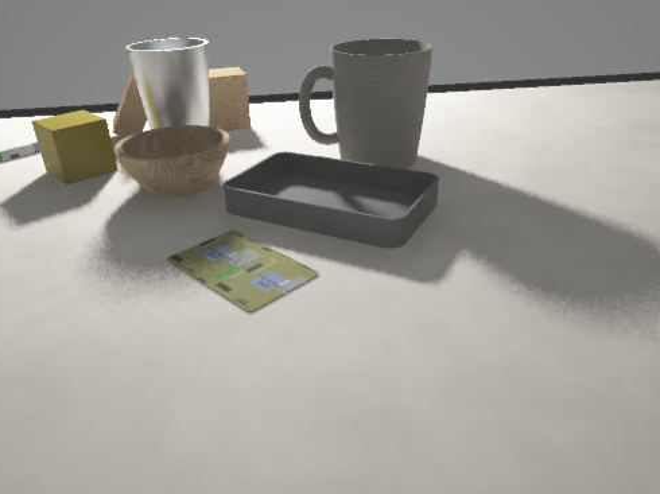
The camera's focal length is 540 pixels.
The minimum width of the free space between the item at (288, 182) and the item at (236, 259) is 0.021 m.
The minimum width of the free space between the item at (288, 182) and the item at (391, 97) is 0.025 m.
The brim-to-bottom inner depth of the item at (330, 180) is 0.019 m.
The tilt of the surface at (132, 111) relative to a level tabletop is 90°.
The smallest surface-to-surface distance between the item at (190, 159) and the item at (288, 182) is 0.022 m.
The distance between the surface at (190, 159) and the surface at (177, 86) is 0.098 m.
